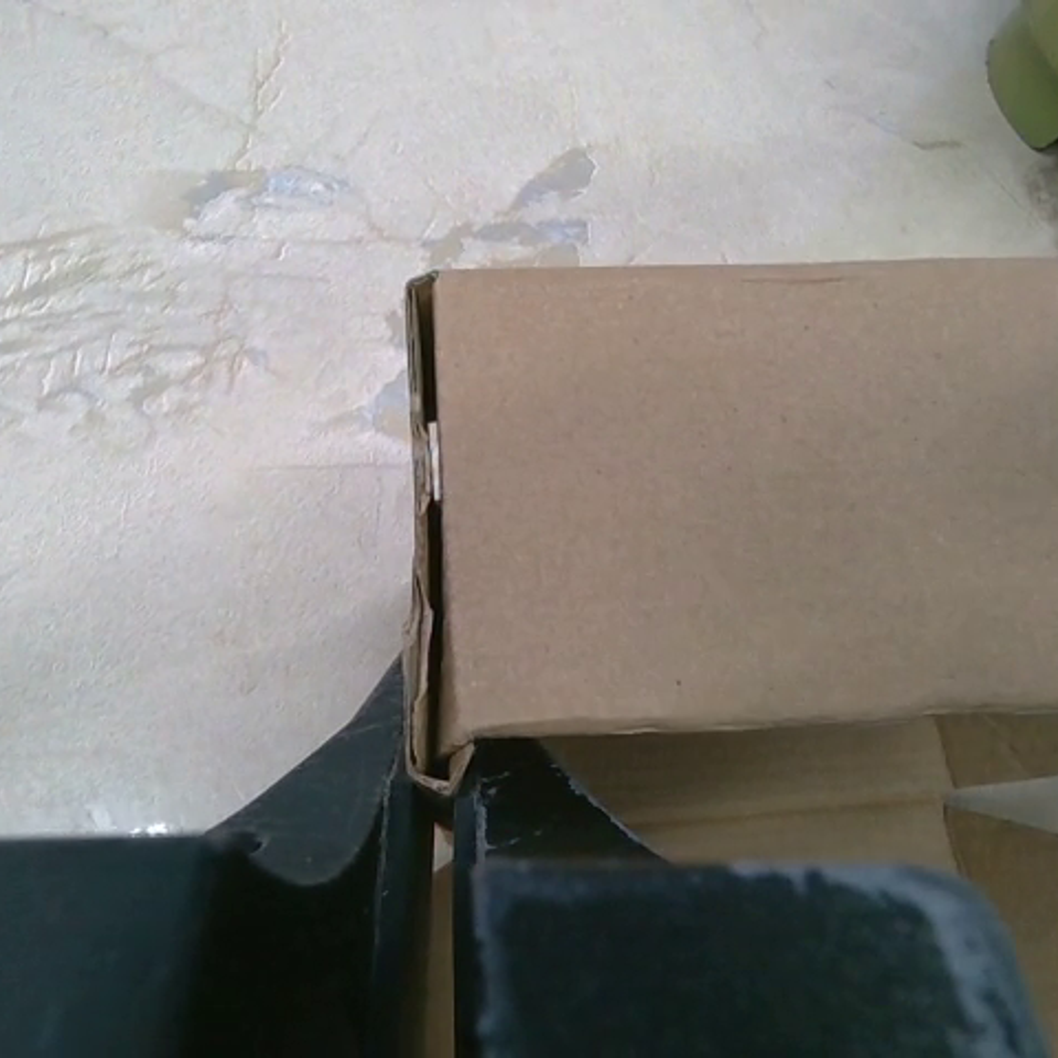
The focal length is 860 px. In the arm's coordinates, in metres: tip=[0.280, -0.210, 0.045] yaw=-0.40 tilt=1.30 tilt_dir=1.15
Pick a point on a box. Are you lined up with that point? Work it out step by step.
Box: at (832, 523)
Going straight down, the gripper lands at: (453, 678)
Error right in the picture ≈ 0.038 m
Error up in the picture ≈ 0.000 m
Picture right, in the arm's axes = (cos(yaw), sin(yaw)) = (cos(-0.40), sin(-0.40)) = (0.921, -0.389)
Picture up, in the arm's axes = (-sin(yaw), cos(yaw)) = (0.389, 0.921)
Move = error right × picture right + error up × picture up = 0.038 × (0.921, -0.389) + 0.000 × (0.389, 0.921) = (0.035, -0.015) m
New position = tip + move = (0.280, -0.210) + (0.035, -0.015) = (0.315, -0.225) m
Distance to move = √(0.035² + (-0.015)²) = 0.038 m
Lined up (within 0.02 m)? 0.038 ≥ 0.02, so no
